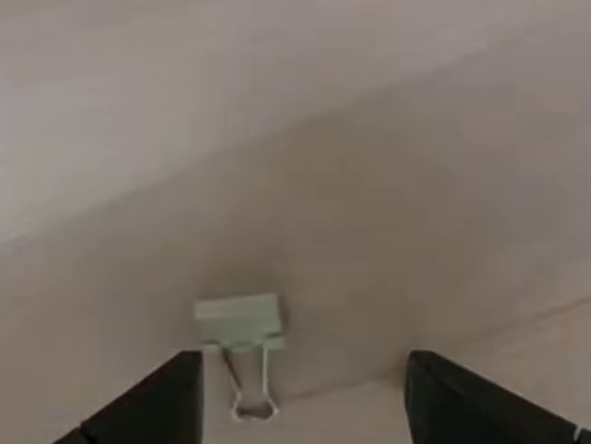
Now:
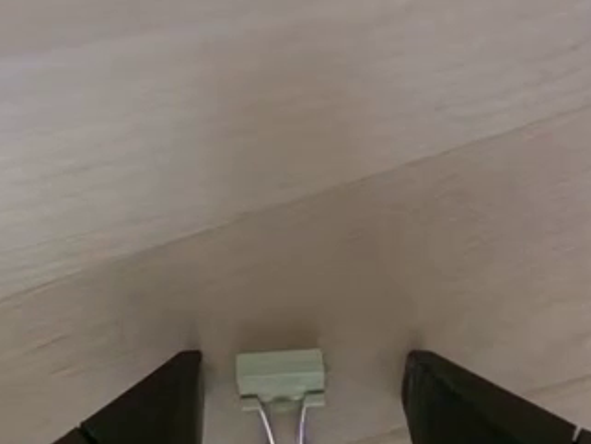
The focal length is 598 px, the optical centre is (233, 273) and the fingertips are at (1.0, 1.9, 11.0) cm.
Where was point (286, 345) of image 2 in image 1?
[247, 288]
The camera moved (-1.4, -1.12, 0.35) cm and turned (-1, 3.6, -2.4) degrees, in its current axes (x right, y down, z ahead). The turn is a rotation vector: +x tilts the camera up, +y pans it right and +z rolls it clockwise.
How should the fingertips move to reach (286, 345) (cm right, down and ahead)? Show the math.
Same point in image 1: (247, 288)
Lens distortion: small
Corrected for the turn = (247, 288) rotated by (1, -3.6, 2.4) degrees = (209, 277)
Disparity in x = 209 - 286 = -77 px
Pixels from centre = 209 - 233 = -24 px
Depth = (focal length * move right - pixels from centre * move ahead) / disparity = (598 * (-1.4) - (-24) * 0.35) / (-77) = (-837.2 - (-8.4)) / (-77) = -828.8 / (-77) = 10.8 cm
Right of the camera = (x - centre x) * depth / focal length = (286 - 233) * 10.8 / 598 = 1.0 cm
Down from the camera = (y - centre y) * depth / focal length = (345 - 273) * 10.8 / 598 = 1.3 cm
From the fingertips = (right, down, depth) - fingertips = (1.0, 1.3, 10.8) - (1.0, 1.9, 11.0) = (0.0, -0.6, -0.2) cm
Is that point where the fingertips would close? yes
